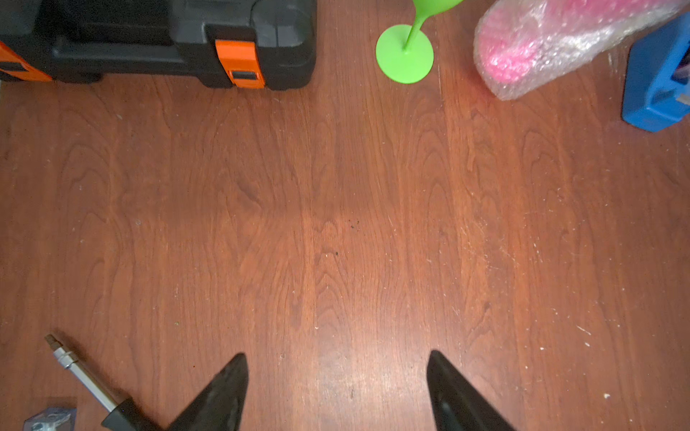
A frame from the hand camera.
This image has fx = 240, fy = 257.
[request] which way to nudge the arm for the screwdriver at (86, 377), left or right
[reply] left
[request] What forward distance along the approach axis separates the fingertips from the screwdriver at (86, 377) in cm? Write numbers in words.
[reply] eight centimetres
